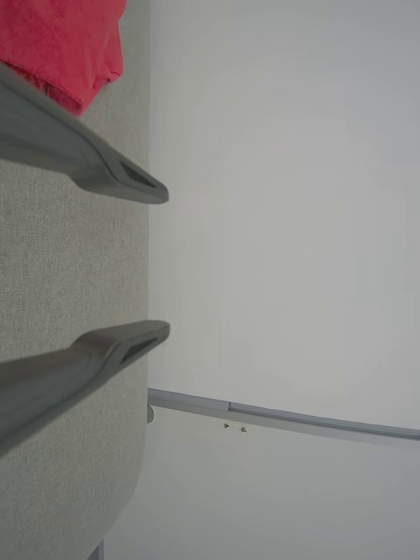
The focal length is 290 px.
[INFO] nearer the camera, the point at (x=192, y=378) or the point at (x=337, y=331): The point at (x=337, y=331)
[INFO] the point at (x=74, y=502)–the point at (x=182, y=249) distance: 17.7 inches
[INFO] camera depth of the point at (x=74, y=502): 12.7 inches
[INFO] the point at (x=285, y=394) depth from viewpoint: 22.7 inches
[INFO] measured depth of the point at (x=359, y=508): 23.7 inches
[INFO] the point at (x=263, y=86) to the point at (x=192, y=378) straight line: 24.6 inches
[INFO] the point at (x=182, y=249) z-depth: 24.8 inches
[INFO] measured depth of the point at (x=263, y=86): 22.2 inches
